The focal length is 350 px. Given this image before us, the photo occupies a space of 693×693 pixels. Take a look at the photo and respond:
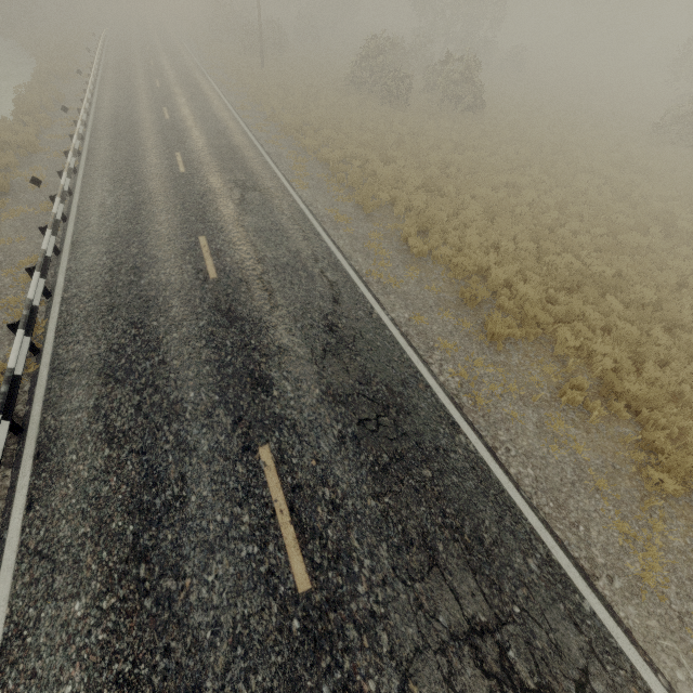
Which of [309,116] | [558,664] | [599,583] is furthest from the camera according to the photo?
[309,116]

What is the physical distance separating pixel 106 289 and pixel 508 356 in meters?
9.97

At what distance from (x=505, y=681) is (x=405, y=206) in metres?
13.1

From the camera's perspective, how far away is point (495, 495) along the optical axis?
5.73 m

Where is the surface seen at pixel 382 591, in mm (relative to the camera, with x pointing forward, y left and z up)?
(4664, -488, -3301)

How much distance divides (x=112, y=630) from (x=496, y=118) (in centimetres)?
2800

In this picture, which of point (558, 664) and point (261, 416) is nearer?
point (558, 664)

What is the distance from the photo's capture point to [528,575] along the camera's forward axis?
4.96 meters

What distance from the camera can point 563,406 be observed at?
727cm

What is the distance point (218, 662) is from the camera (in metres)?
4.11

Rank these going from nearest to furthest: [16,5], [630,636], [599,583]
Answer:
[630,636] → [599,583] → [16,5]

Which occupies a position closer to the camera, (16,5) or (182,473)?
(182,473)

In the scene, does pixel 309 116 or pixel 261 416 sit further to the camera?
pixel 309 116

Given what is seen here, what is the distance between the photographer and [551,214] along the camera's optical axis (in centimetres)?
1301

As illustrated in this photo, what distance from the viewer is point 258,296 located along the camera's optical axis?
873 cm

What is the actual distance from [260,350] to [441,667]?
5.86 meters

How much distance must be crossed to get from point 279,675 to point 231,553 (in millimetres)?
1496

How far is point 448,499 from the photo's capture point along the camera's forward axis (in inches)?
221

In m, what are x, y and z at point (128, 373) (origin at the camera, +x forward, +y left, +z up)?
(6.94, 4.37, -0.53)

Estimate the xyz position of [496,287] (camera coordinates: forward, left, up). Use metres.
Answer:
(9.82, -4.25, 1.67)

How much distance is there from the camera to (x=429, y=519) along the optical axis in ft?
17.6

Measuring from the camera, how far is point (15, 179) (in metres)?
13.1

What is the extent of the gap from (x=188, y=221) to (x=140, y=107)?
14.0 metres
